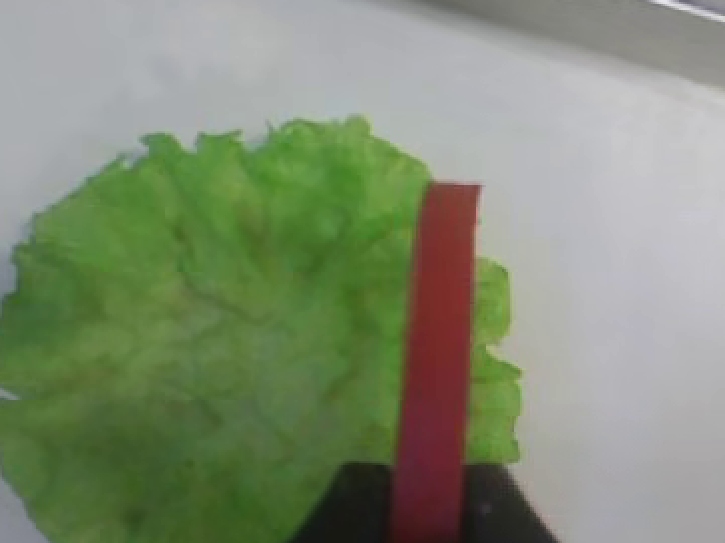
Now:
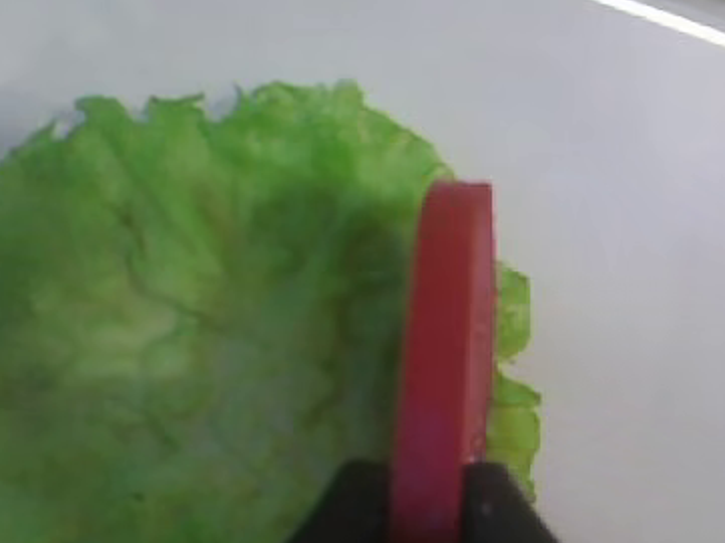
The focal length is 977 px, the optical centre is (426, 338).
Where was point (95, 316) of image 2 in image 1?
[153, 313]
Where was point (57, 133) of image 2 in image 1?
[125, 164]
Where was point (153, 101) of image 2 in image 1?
[201, 136]
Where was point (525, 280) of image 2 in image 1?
[506, 273]
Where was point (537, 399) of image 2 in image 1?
[518, 373]
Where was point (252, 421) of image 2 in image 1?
[282, 397]
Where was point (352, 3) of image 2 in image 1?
[360, 56]
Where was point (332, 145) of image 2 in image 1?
[345, 168]
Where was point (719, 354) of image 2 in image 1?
[673, 338]
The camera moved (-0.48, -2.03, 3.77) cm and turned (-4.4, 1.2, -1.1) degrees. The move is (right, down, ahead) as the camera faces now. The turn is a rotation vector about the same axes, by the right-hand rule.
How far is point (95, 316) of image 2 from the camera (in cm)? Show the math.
In image 1: (153, 313)
Lens distortion: small
With the camera's turn undone = (153, 313) rotated by (4.4, -1.2, 1.1) degrees = (131, 232)
Shift in y = 232 − 316 = -84 px
Pixels from centre = 232 − 338 = -106 px
Depth = (focal length × move down − pixels from centre × move ahead) / shift = (977 × (-2.03) − (-106) × 3.77) / (-84) = (-1983.31 − (-399.62)) / (-84) = -1583.69 / (-84) = 18.9 cm
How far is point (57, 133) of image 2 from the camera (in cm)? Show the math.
In image 1: (125, 164)
Lens distortion: small
With the camera's turn undone = (125, 164) rotated by (4.4, -1.2, 1.1) degrees = (101, 78)
Shift in y = 78 − 133 = -55 px
Pixels from centre = 78 − 338 = -260 px
Depth = (focal length × move down − pixels from centre × move ahead) / shift = (977 × (-2.03) − (-260) × 3.77) / (-55) = (-1983.31 − (-980.2)) / (-55) = -1003.11 / (-55) = 18.2 cm
